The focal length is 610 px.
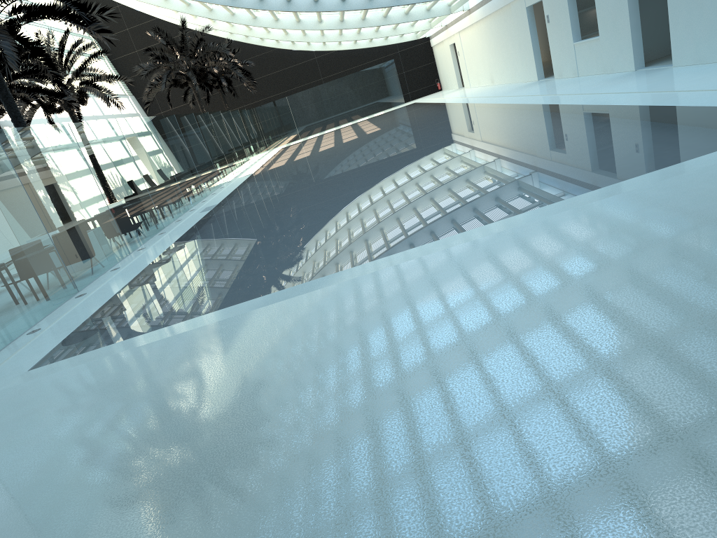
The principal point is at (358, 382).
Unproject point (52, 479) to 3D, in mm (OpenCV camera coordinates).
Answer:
(-1875, 593, 3737)

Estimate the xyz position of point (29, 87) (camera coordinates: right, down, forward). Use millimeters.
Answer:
(-9644, -8624, 17870)

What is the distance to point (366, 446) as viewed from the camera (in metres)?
2.94

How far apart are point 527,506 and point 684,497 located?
510 millimetres

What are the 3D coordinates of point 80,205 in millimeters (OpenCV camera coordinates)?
(-5107, -3255, 11229)

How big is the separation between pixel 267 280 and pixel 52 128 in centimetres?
699

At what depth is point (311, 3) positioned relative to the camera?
21439 mm

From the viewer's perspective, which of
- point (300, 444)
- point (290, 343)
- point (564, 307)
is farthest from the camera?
point (290, 343)

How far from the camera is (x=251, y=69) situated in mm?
38840

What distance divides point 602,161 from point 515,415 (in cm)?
548

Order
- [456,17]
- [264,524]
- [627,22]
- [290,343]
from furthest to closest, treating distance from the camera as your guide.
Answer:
[456,17]
[627,22]
[290,343]
[264,524]

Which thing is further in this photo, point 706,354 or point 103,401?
point 103,401

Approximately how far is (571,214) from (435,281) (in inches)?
60.1

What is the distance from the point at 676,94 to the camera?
9537 millimetres

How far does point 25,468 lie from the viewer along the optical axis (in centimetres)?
402

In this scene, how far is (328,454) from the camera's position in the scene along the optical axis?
298cm

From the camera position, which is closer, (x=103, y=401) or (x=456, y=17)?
(x=103, y=401)

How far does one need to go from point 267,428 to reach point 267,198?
12193 mm

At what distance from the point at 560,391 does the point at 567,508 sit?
83 centimetres

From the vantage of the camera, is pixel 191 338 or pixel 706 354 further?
pixel 191 338

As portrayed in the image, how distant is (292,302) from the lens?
18.4 ft

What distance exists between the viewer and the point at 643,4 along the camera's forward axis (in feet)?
47.7

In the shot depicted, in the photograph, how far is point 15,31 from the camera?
11342 mm
